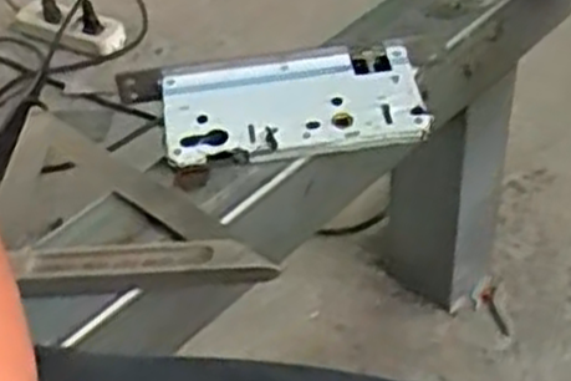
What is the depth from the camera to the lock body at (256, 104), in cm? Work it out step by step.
Opposite edges: (120, 98), (412, 62)
Physical size parallel to the image plane ≈ 20.0 cm
Size in the image = √((412 - 120)² + (98 - 62)²) = 294 px
Focal length ≈ 980 px
Depth = focal length · physical size / size in the image = 980 · 20.0 / 294 = 66.7 cm
